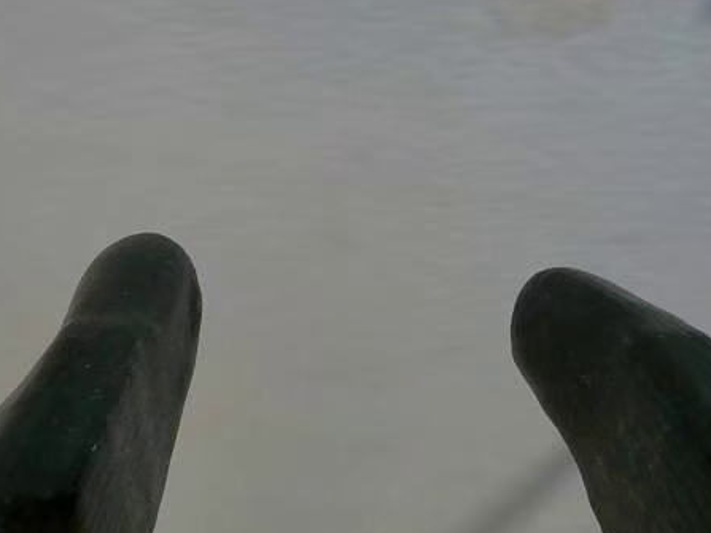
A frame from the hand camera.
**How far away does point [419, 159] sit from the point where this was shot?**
Somewhere near 24.7 cm.

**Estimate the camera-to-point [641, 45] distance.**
Depth: 22.1 cm.

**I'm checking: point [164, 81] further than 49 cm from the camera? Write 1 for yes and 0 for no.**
0

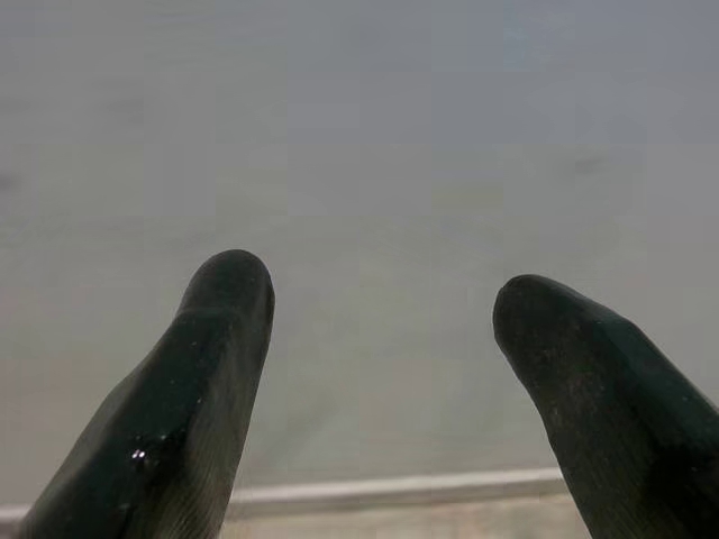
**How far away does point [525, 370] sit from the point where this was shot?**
Somewhere near 9.4 cm.

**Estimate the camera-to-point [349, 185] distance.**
Depth: 31.8 cm.

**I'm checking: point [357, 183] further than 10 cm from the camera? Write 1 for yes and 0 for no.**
1

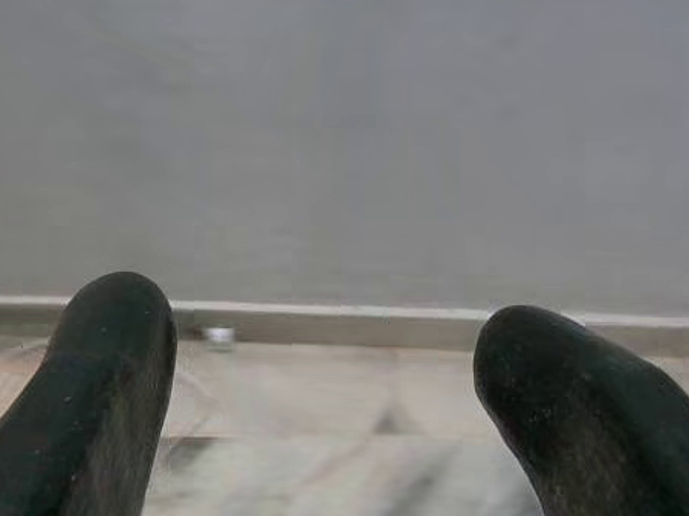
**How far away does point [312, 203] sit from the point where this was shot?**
Somewhere near 88.5 cm.

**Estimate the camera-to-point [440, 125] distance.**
Depth: 83.3 cm.

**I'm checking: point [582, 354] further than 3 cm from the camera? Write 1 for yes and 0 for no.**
1

